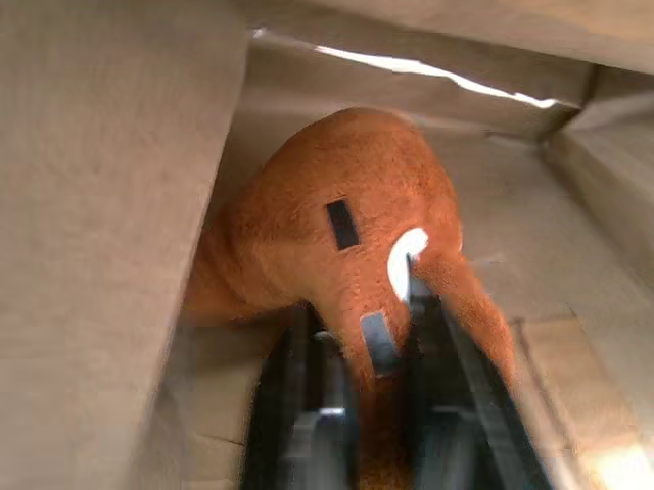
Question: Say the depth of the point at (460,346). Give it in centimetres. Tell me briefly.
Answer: Estimated at 7.6 centimeters.

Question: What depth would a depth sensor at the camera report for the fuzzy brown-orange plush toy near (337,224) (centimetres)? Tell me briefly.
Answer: It's roughly 8.5 centimeters from the lens.

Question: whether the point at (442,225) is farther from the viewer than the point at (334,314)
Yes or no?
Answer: Yes

